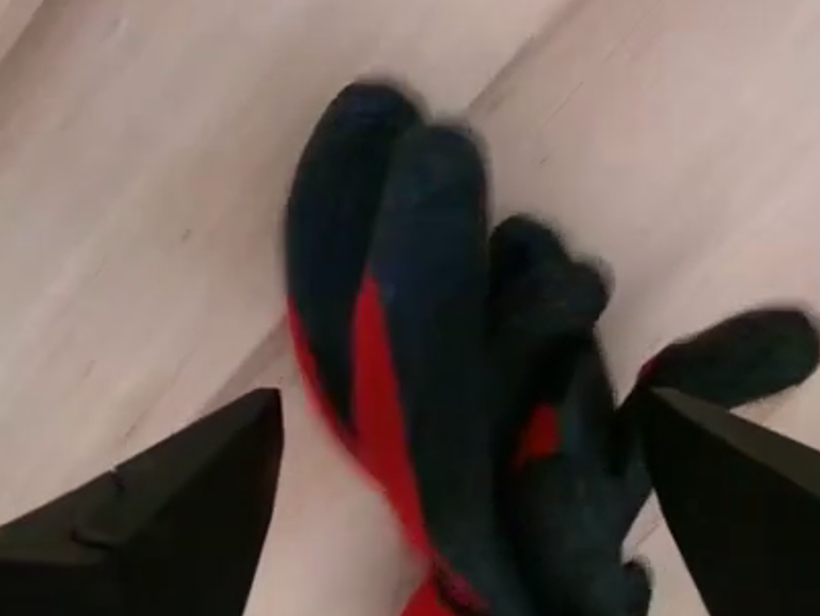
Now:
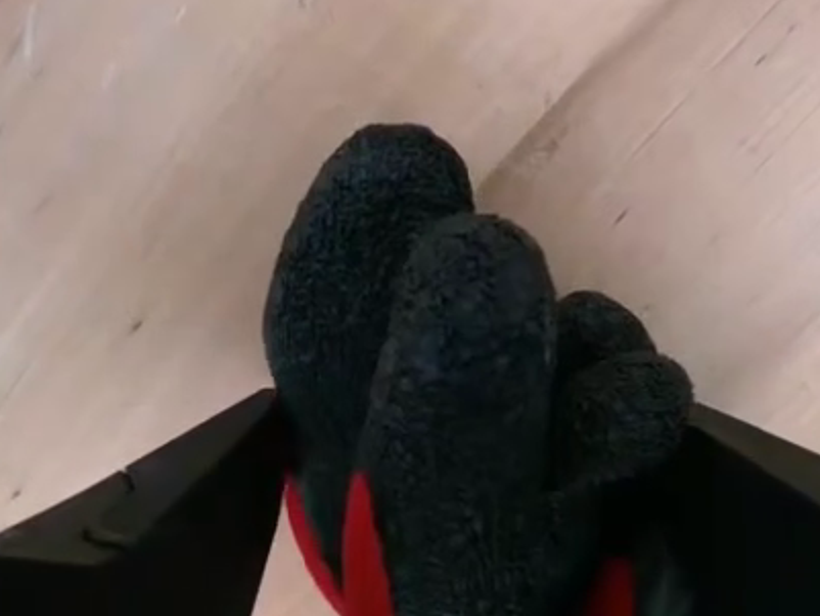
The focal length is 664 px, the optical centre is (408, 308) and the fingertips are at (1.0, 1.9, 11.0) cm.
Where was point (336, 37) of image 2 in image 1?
[334, 29]
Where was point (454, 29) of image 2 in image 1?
[417, 30]
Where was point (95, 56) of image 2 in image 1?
[166, 38]
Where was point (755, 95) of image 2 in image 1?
[633, 81]
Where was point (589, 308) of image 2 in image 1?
[523, 228]
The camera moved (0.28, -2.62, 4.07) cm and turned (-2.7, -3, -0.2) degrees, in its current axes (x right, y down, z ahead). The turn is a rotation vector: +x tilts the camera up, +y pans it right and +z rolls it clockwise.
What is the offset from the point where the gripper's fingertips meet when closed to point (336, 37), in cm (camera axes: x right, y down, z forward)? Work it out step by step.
Match in image 1: (334, 29)
Lens distortion: small
Corrected for the turn = (334, 29) rotated by (2.7, 3, 0.2) degrees = (369, -7)
Parallax in y = -7 − 37 = -44 px
Pixels from centre = -7 − 308 = -315 px
Depth = (focal length × move down − pixels from centre × move ahead) ÷ parallax = (664 × (-2.62) − (-315) × 4.07) ÷ (-44) = (-1739.68 − (-1282.05)) ÷ (-44) = -457.63 ÷ (-44) = 10.4 cm
Right of the camera = (x − centre x) × depth ÷ focal length = (336 − 408) × 10.4 ÷ 664 = -1.1 cm
Down from the camera = (y − centre y) × depth ÷ focal length = (37 − 308) × 10.4 ÷ 664 = -4.2 cm
From the fingertips = (right, down, depth) − fingertips = (-1.1, -4.2, 10.4) − (1.0, 1.9, 11.0) = (-2.1, -6.1, -0.6) cm
Between the fingers? no
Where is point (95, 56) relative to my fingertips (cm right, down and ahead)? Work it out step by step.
Match in image 1: (166, 38)
Lens distortion: small
Corrected for the turn = (166, 38) rotated by (2.7, 3, 0.2) degrees = (201, 5)
Parallax in x = 201 − 95 = 106 px
Pixels from centre = 201 − 408 = -207 px
Depth = (focal length × move right − pixels from centre × move ahead) ÷ parallax = (664 × 0.28 − (-207) × 4.07) ÷ 106 = (185.92 − (-842.49)) ÷ 106 = 1028.41 ÷ 106 = 9.7 cm
Right of the camera = (x − centre x) × depth ÷ focal length = (95 − 408) × 9.7 ÷ 664 = -4.6 cm
Down from the camera = (y − centre y) × depth ÷ focal length = (56 − 308) × 9.7 ÷ 664 = -3.7 cm
From the fingertips = (right, down, depth) − fingertips = (-4.6, -3.7, 9.7) − (1.0, 1.9, 11.0) = (-5.6, -5.6, -1.3) cm
Between the fingers? no
